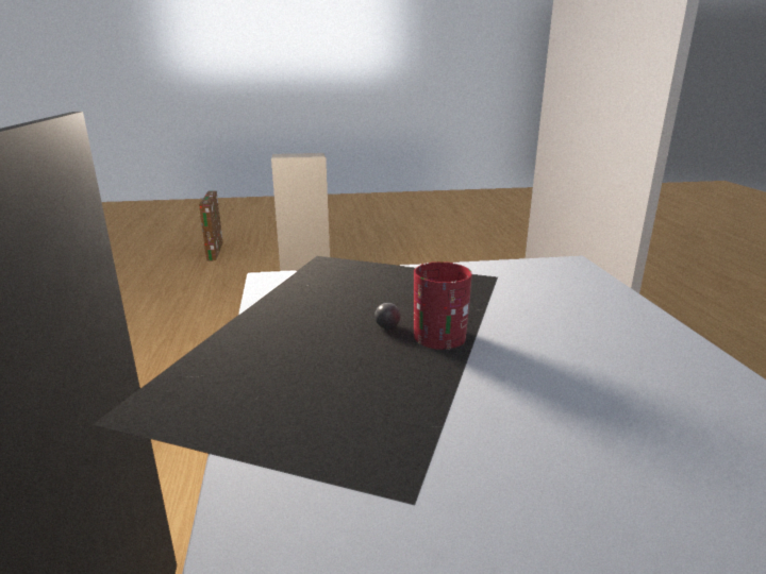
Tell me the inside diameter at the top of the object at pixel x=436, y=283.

8cm

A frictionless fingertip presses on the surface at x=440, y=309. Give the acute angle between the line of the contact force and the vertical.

89°

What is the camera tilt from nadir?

67°

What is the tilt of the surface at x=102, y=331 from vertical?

0°

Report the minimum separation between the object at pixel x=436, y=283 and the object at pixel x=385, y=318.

3cm

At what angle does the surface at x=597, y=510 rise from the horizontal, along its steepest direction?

0°

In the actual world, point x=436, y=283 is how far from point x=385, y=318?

12cm

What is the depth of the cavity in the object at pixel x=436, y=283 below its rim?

11cm

